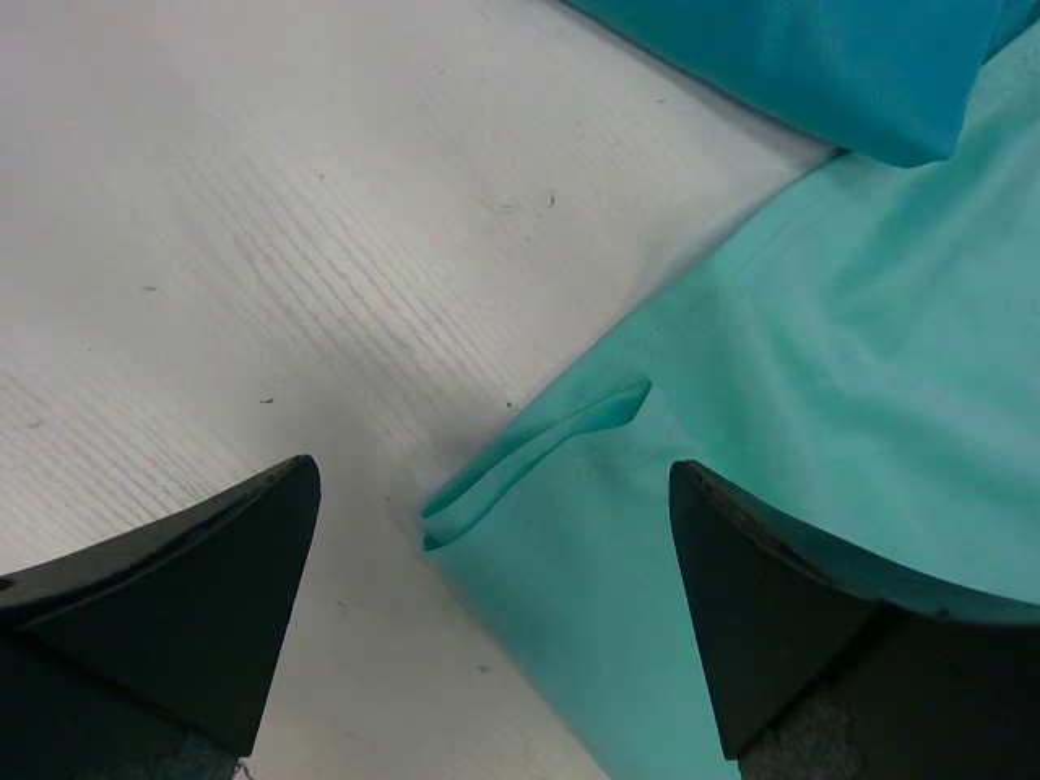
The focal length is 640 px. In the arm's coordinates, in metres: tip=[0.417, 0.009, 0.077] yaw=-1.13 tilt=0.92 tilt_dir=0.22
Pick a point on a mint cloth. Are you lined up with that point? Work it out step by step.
Mint cloth: at (842, 361)
Spot straight below the gripper: (451, 449)
Error right in the image ~ 0.150 m
Error up in the image ~ 0.033 m
Image right, in the arm's axes = (cos(yaw), sin(yaw)) = (cos(-1.13), sin(-1.13)) = (0.427, -0.904)
Image up, in the arm's axes = (-sin(yaw), cos(yaw)) = (0.904, 0.427)
Move = error right * image right + error up * image up = 0.150 * (0.427, -0.904) + 0.033 * (0.904, 0.427) = (0.094, -0.122) m
Target = tip + move = (0.417, 0.009) + (0.094, -0.122) = (0.511, -0.113) m
Distance to move = sqrt(0.094**2 + (-0.122)**2) = 0.154 m
Lined up (within 0.02 m)? 0.154 >= 0.02, so no
